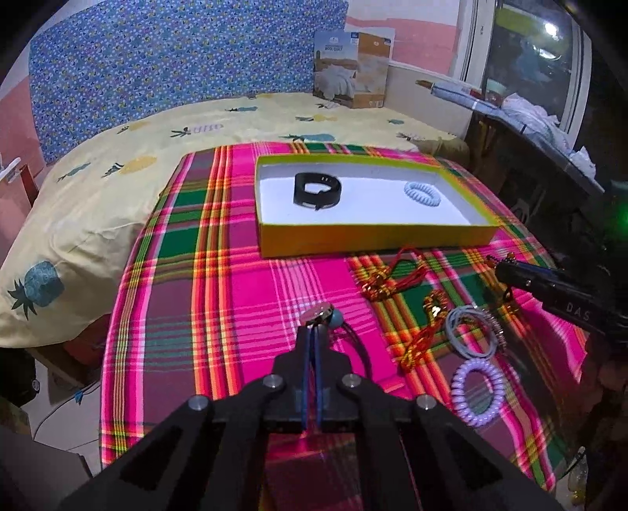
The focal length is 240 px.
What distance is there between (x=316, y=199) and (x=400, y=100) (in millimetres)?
1486

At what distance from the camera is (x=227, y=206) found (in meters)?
0.241

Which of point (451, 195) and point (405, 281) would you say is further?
point (451, 195)

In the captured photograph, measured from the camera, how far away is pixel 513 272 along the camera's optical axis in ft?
0.503

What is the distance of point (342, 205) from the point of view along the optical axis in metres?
0.258

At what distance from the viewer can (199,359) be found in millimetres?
132

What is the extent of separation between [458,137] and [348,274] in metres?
1.315

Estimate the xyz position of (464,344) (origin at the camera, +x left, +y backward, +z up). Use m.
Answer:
(-0.121, -0.155, -0.058)

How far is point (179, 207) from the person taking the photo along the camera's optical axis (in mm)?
234

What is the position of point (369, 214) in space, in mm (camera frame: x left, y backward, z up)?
(-64, -252, 61)

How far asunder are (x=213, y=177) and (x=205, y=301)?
7.78 inches

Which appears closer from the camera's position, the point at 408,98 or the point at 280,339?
the point at 280,339

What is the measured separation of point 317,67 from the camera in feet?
3.840

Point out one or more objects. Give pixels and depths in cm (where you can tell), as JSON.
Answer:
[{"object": "lilac spiral tie", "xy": [477, 392]}, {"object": "black band", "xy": [317, 191]}, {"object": "yellow-green box", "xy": [376, 236], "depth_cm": 19.8}, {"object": "orange-beaded red cord", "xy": [426, 329]}, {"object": "pale blue spiral hair tie", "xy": [421, 194]}, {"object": "red knotted cord", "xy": [389, 281]}]

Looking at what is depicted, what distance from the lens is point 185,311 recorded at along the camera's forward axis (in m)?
0.152

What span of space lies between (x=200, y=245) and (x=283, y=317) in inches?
4.06

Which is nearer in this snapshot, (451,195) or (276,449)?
(276,449)

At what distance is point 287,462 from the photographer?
9.8 cm
